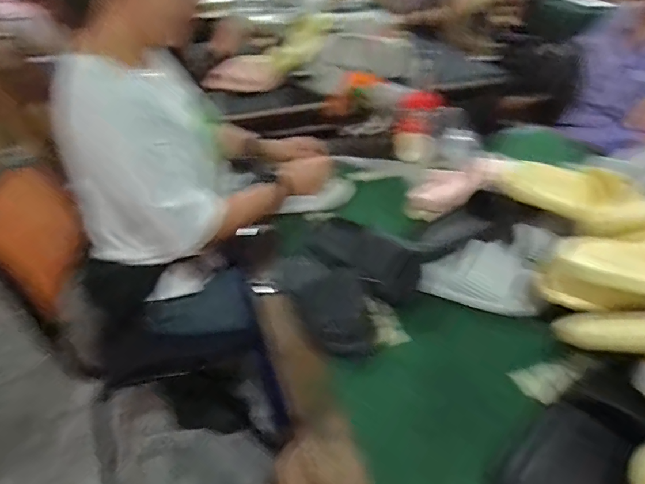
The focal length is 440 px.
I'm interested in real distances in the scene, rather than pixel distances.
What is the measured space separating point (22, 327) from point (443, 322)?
4.828ft

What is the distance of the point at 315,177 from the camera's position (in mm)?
958

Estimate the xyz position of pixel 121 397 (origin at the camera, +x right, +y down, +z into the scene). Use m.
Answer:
(-0.547, 0.422, 1.194)

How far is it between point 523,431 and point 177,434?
38.57 inches

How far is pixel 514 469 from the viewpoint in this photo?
19.21 inches

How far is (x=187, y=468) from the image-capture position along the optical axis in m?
1.13

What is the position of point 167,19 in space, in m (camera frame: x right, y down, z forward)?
(-0.303, -0.433, 0.858)

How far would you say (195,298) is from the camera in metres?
0.96

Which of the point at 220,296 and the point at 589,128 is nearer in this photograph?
the point at 220,296

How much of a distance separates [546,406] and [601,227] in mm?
245

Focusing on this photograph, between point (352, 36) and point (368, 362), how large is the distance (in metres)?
0.98

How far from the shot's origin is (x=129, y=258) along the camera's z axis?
0.89 meters

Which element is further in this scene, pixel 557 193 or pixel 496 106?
pixel 496 106

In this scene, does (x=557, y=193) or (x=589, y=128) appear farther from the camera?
(x=589, y=128)

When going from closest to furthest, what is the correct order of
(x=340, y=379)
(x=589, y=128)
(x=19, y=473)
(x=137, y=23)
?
(x=340, y=379)
(x=137, y=23)
(x=19, y=473)
(x=589, y=128)

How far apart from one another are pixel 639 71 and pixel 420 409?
3.707 ft

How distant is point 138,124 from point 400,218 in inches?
20.65

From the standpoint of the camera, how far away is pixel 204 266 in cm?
93.4

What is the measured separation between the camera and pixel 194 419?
49.48 inches

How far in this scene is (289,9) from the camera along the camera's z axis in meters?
1.91

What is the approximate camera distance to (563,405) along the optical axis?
0.54 m

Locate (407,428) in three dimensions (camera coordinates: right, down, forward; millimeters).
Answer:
(104, 230, 544)

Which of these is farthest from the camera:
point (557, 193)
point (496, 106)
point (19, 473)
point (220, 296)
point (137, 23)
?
point (496, 106)
